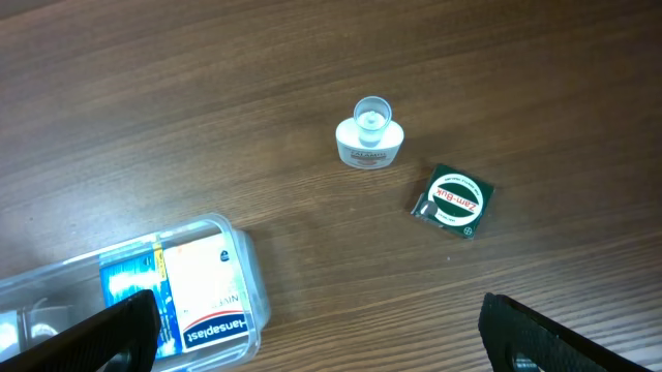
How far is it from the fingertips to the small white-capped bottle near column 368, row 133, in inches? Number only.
8.2
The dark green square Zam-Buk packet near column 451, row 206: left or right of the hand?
right
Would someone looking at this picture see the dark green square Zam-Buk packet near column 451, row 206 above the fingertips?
yes
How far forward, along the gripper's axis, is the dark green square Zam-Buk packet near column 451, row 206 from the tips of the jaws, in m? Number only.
0.245
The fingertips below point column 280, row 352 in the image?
no
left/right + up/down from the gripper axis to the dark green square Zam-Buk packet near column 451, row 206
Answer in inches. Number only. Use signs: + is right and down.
(5.1, 3.8)
